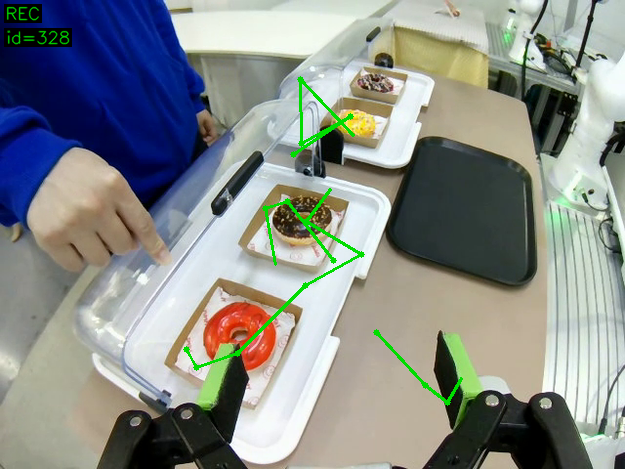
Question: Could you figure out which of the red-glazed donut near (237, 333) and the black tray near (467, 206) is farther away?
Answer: the black tray

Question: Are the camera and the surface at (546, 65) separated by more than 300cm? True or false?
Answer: false

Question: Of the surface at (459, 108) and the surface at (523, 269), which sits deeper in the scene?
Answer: the surface at (459, 108)

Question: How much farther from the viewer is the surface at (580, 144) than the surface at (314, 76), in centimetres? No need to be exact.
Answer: 11cm

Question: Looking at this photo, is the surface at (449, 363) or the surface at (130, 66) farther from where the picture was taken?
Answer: the surface at (130, 66)

